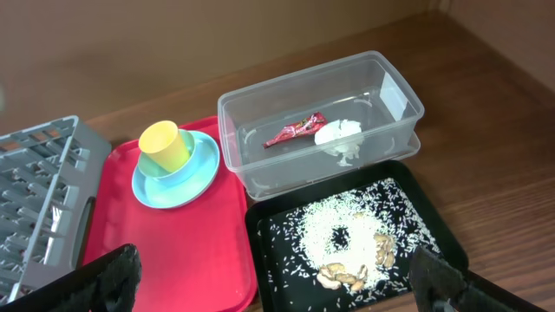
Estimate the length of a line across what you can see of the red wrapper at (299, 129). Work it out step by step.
Real size: about 12.9 cm
Endpoints: (264, 145), (324, 118)
Size in the image = sqrt((324 - 264)^2 + (145 - 118)^2) = 66 px
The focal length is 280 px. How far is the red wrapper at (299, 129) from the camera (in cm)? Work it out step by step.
Distance from the camera = focal length * real size / size in the image = 280 * 12.9 / 66 = 54.7 cm
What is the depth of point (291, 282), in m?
0.407
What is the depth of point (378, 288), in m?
0.381
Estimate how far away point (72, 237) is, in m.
0.484
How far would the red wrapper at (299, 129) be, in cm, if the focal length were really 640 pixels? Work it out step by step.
Distance from the camera = focal length * real size / size in the image = 640 * 12.9 / 66 = 125.1 cm
